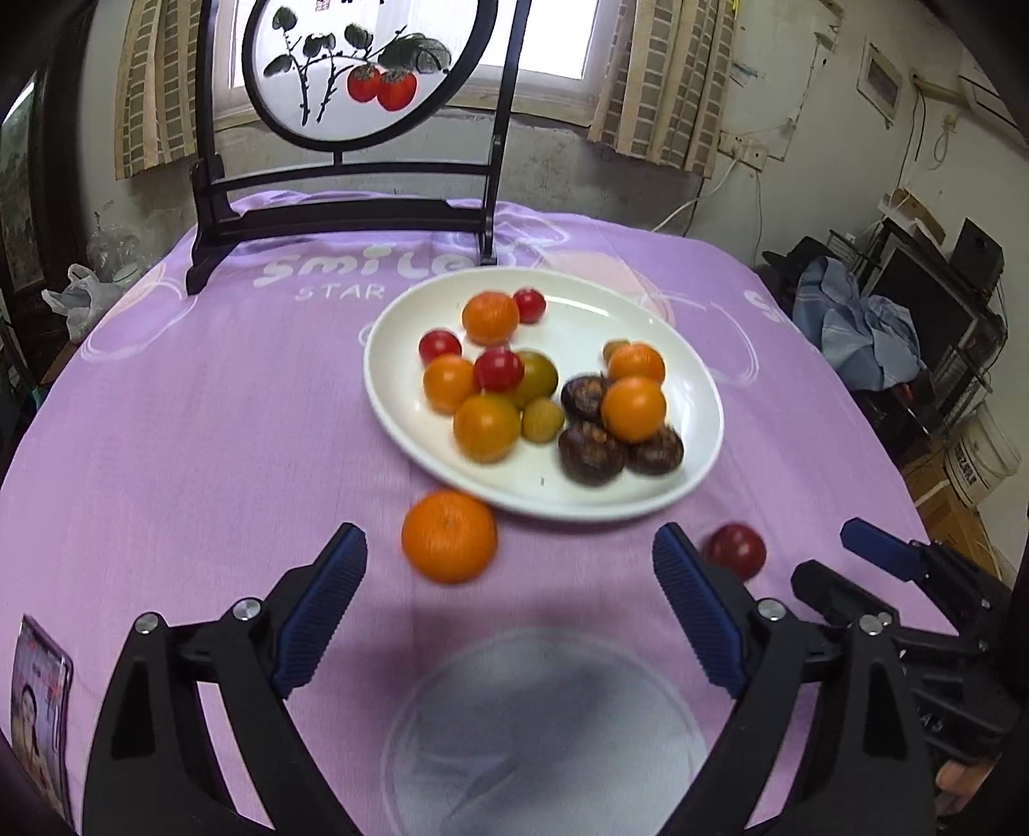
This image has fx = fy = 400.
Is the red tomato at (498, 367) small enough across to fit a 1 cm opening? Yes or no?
no
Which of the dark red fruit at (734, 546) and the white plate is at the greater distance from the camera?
white plate
